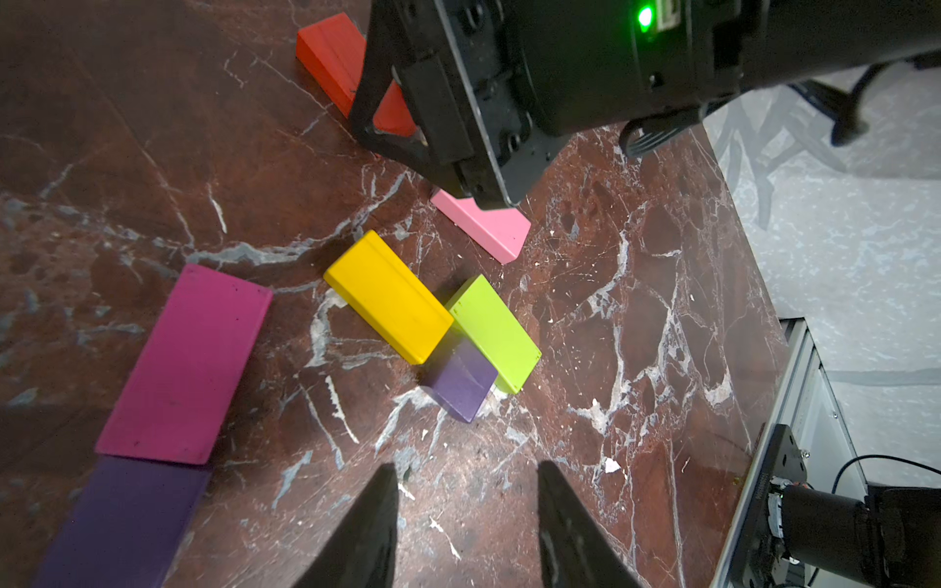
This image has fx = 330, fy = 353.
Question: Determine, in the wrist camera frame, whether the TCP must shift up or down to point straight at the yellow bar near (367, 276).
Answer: Up

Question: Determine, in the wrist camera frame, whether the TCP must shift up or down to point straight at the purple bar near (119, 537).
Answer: Down

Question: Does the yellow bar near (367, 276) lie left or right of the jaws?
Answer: Left

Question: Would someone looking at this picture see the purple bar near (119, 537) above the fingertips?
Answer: No

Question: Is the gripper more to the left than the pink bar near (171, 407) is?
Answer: No

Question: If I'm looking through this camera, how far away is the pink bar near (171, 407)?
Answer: Roughly 11cm

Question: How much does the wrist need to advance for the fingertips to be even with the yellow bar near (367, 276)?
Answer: Roughly 8cm

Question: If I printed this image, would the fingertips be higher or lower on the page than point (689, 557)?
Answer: Higher

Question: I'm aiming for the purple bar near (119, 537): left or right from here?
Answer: Left

